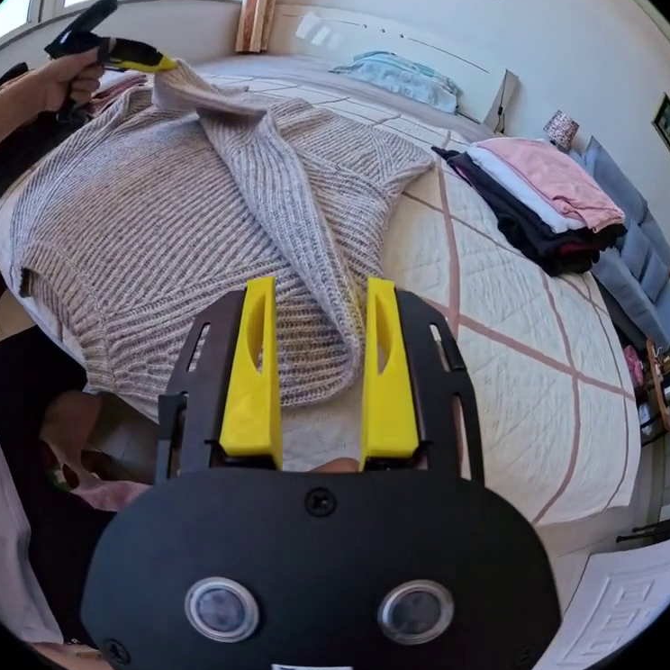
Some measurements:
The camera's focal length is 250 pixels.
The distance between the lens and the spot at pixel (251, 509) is 1.8 inches.
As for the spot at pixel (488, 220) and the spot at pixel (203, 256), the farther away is the spot at pixel (488, 220).
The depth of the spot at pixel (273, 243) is 7.0 inches.
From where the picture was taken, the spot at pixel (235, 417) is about 2.6 inches away.
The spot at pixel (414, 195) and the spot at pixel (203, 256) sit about 11.3 inches from each other.
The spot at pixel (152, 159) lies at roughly 8.3 inches from the camera.
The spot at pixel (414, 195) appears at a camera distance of 12.2 inches.
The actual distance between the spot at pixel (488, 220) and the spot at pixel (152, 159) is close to 19.5 inches.
